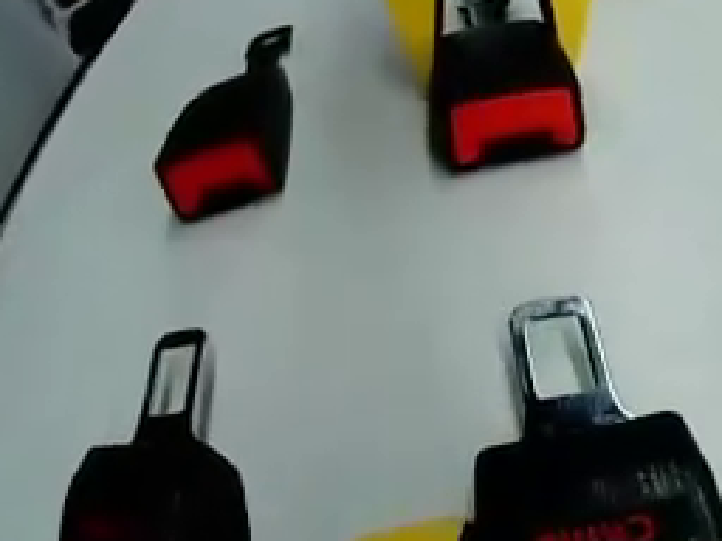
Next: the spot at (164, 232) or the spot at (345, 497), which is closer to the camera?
That's the spot at (345, 497).

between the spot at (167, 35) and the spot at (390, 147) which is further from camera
The spot at (167, 35), it's more distant.

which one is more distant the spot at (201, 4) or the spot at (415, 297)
Probably the spot at (201, 4).

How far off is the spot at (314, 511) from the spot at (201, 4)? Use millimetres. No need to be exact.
It's about 456 mm.

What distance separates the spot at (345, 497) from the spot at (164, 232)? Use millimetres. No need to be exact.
The distance is about 150 mm.

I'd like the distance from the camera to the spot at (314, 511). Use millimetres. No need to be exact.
About 145 mm.

